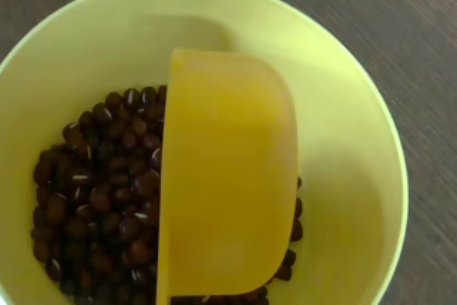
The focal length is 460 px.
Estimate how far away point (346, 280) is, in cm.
13.4
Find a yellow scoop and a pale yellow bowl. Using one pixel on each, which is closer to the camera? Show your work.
Yellow scoop: at (228, 160), depth: about 11.1 cm
Pale yellow bowl: at (96, 50), depth: about 14.6 cm
Comparison: 11.1 < 14.6
Closer: yellow scoop
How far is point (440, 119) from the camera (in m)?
0.242
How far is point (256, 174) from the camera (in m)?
0.111
